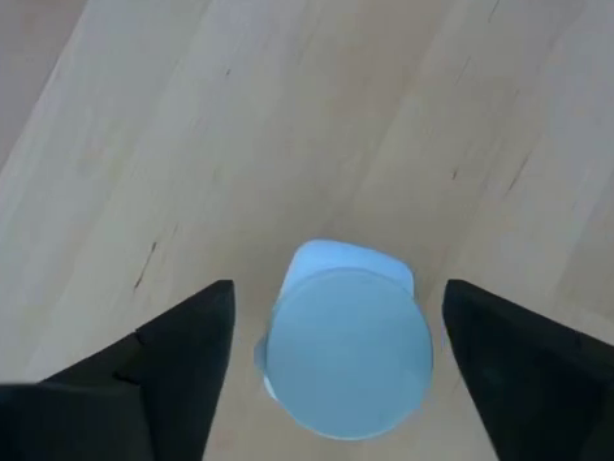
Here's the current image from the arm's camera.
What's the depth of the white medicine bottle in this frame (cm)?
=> roughly 9.4 centimeters
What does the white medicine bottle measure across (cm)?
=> roughly 3.8 centimeters
